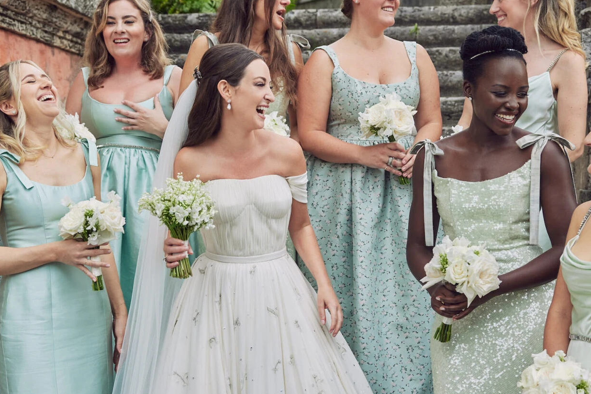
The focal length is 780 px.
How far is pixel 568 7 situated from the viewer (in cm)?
389

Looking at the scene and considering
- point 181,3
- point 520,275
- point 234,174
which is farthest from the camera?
point 181,3

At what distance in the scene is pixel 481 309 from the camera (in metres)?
2.99

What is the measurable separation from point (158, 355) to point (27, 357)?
1.80 ft

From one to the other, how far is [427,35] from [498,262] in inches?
209

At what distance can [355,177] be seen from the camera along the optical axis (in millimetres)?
4022

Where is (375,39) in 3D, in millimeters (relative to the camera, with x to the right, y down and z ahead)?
(420, -822, 4121)

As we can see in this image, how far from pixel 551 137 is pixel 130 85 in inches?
93.5

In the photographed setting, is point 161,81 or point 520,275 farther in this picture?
point 161,81

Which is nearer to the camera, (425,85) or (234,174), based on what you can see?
(234,174)

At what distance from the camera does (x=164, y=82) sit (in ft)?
14.3

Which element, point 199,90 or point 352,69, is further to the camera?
point 352,69

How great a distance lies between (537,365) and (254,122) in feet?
5.10

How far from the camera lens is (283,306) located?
3.27 meters

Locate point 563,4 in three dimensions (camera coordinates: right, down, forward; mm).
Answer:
(1315, -947, 3887)

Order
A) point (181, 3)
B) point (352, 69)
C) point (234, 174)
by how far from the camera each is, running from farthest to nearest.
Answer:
point (181, 3) → point (352, 69) → point (234, 174)

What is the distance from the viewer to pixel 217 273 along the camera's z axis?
11.0 feet

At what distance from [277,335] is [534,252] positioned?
3.52 ft

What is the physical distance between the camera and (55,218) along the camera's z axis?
3266 millimetres

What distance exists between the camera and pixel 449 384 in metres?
2.95

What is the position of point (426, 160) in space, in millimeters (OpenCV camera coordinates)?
(513, -143, 3073)

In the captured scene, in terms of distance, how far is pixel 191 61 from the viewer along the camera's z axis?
4176mm

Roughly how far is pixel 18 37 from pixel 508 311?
13.2 feet
